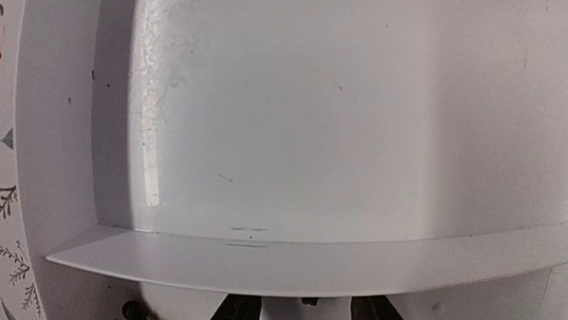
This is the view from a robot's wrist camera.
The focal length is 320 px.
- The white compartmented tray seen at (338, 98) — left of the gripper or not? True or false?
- false
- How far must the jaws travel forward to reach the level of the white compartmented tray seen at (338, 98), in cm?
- 3 centimetres
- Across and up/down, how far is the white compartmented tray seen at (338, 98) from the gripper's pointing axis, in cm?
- right by 1 centimetre, then up by 5 centimetres
